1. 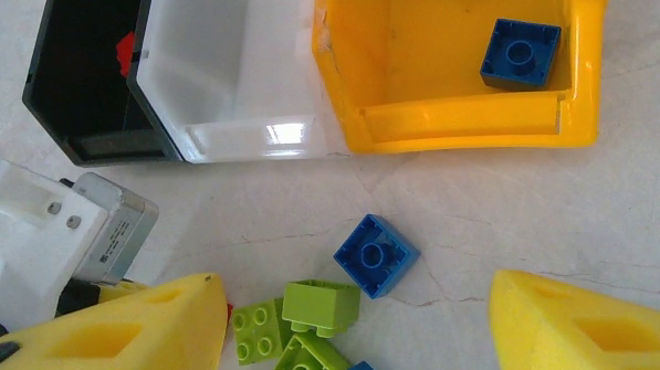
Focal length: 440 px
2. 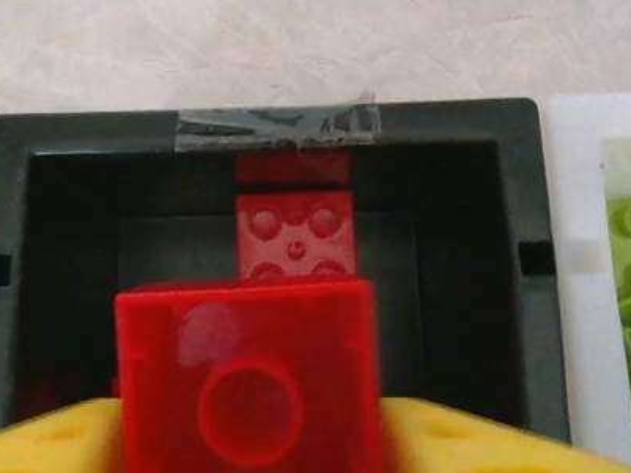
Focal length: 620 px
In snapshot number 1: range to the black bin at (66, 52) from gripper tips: 33.7 centimetres
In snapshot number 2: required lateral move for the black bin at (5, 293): left
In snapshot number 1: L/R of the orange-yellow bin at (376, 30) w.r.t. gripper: right
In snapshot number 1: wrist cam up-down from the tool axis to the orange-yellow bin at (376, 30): up 1.2 centimetres
